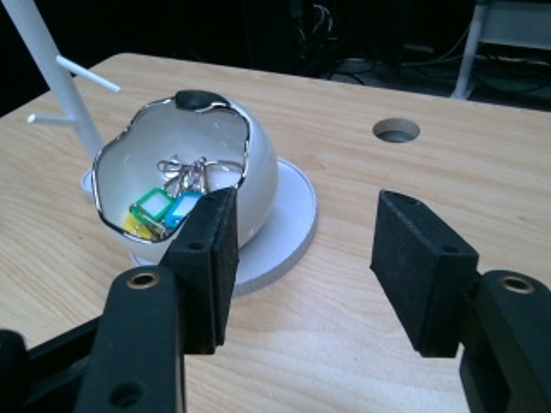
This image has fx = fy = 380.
In this picture, how far from the camera is pixel [491, 52] (millimeters)? Use a full sentence.
Answer: The estimated depth of pixel [491, 52] from the camera is 1844 millimeters.
If I'm looking through this camera, how far away is pixel [117, 382] (millimeters)? Tell me briefly.
Answer: The picture puts pixel [117, 382] at a depth of 48 millimeters.
quick q: the bowl seen at [262, 178] under 490 millimeters from the cam? Answer yes or no.
Answer: yes
what depth is the key tags seen at [176, 210] at
[millimeters] Use a full sentence.
Answer: In camera coordinates, the key tags seen at [176, 210] have a depth of 302 millimeters.
Quick one: depth of pixel [57, 85] (millimeters)? Tell me briefly.
Answer: Along the camera's viewing axis, pixel [57, 85] is 314 millimeters out.
Verify: pixel [26, 241] has smaller depth from the camera than pixel [243, 286]. Answer yes or no.
Answer: no
In terms of depth, which comes first from the camera: pixel [307, 57] or pixel [90, 52]? Use a full sentence.
Answer: Between pixel [307, 57] and pixel [90, 52], the one closer to the camera is pixel [90, 52].
Checking: how far is pixel [117, 382] from the key tags seen at [176, 210] (millimeters)? Use a full sentence.
Answer: The vector from pixel [117, 382] to the key tags seen at [176, 210] has a length of 261 millimeters.
